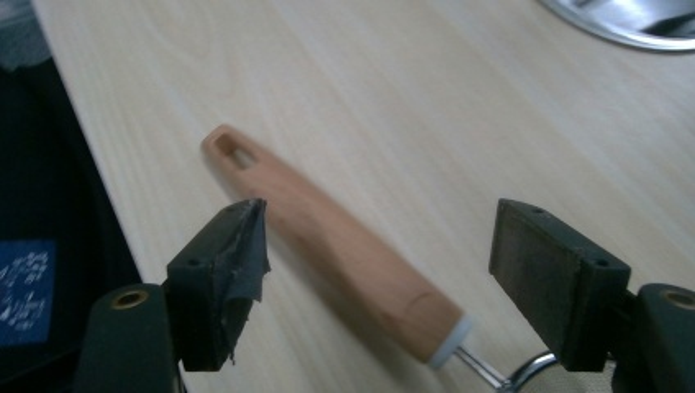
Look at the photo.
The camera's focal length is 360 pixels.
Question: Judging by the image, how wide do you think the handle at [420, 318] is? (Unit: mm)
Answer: 20 mm

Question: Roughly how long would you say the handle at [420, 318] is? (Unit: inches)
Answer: 4.6 in

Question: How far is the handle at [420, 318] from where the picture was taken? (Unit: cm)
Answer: 10.5 cm

